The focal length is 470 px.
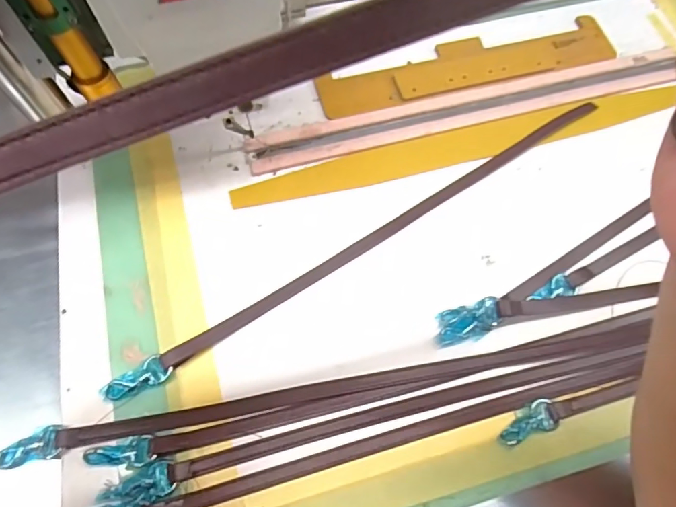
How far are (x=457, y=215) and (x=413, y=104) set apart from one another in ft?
0.421

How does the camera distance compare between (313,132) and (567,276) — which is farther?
(313,132)

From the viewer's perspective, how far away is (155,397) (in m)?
0.362

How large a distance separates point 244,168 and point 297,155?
5.2 centimetres

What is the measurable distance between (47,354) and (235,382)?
154 millimetres

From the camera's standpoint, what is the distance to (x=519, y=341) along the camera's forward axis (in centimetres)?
37.6

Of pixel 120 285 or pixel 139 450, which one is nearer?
pixel 139 450

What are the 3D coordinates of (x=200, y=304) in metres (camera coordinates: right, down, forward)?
(-0.115, 0.043, 0.395)

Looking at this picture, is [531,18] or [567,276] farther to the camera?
[531,18]

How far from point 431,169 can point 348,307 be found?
0.157m

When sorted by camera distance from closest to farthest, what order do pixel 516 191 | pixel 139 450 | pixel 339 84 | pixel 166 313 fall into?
pixel 139 450 < pixel 166 313 < pixel 516 191 < pixel 339 84

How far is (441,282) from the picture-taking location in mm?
399

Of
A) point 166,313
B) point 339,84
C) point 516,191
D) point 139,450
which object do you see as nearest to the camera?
point 139,450

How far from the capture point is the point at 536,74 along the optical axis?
489 millimetres

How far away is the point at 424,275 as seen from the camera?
40.2 cm

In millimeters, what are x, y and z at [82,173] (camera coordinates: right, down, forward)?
(-239, -75, 441)

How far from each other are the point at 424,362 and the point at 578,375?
118 millimetres

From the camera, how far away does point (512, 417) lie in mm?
355

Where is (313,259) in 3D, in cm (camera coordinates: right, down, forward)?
(-2.2, 0.5, 41.2)

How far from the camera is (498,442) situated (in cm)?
34.3

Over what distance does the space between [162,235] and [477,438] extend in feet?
1.016

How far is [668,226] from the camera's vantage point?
0.544 ft

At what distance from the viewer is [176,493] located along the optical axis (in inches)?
13.04
